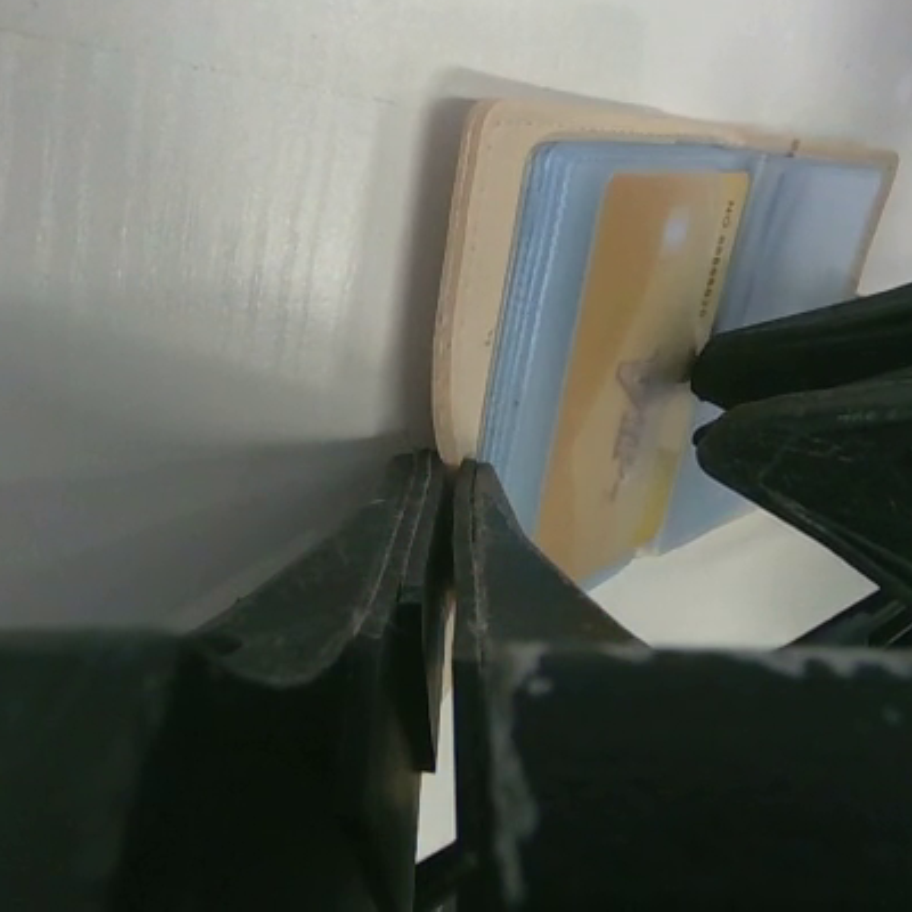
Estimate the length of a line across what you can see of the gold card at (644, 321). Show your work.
True size ≈ 8.7 cm
Edges: (584, 577), (680, 173)
Apparent size = √((680 − 584)² + (577 − 173)²) = 415 px
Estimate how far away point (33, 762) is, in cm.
3.2
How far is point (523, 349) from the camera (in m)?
0.152
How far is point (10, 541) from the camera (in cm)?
10.7
